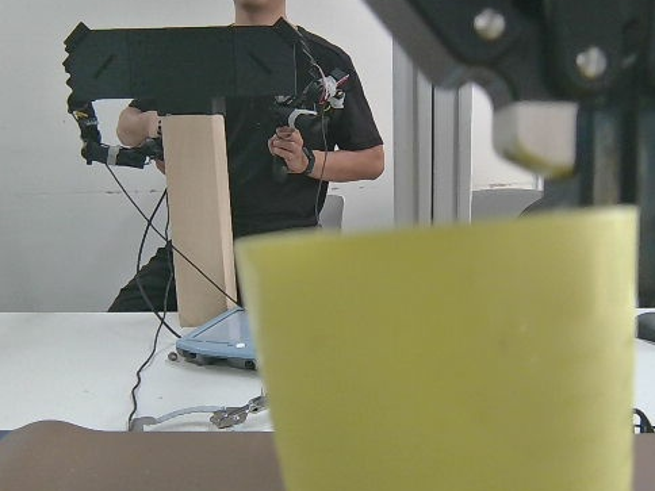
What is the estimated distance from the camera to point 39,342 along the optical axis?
115.3 centimetres

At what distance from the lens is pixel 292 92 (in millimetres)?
1115

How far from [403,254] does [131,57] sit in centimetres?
110.5

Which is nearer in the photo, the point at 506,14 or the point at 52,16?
the point at 506,14

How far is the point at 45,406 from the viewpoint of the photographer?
2.936 feet

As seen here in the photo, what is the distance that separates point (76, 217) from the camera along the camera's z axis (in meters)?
2.537

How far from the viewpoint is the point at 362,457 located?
135 mm

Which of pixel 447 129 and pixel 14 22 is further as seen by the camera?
pixel 14 22

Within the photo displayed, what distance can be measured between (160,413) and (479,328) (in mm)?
803

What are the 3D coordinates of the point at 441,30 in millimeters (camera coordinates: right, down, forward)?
(29, -55, 161)

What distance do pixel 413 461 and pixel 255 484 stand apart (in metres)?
0.400

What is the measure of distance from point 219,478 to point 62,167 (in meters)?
2.254

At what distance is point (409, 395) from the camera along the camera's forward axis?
0.424ft

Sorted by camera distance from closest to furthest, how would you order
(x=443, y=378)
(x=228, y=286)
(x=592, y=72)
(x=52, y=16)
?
1. (x=443, y=378)
2. (x=592, y=72)
3. (x=228, y=286)
4. (x=52, y=16)

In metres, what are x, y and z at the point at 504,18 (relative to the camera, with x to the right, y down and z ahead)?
(0.046, -0.059, 0.162)

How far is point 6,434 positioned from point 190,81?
701 mm

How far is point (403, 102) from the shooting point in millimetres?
483

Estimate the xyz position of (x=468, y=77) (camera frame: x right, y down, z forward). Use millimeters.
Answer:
(39, -46, 171)

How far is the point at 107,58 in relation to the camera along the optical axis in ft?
3.693

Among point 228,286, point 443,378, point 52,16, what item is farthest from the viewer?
point 52,16

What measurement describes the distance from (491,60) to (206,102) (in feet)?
3.328

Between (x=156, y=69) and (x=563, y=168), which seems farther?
(x=156, y=69)

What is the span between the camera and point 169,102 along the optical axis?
3.713ft
